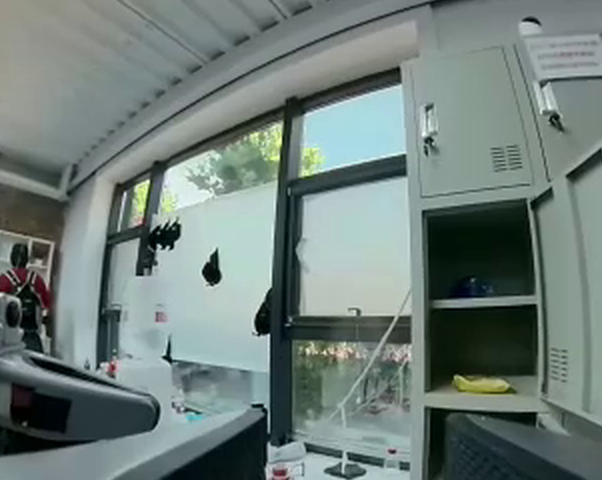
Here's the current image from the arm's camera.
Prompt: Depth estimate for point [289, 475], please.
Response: 3.3 feet

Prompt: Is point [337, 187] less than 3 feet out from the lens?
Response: No

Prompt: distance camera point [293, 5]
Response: 5.5 feet

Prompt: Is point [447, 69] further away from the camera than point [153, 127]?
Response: No

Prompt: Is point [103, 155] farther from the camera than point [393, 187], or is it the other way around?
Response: Point [103, 155]

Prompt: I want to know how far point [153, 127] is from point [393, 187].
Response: 7.5 feet

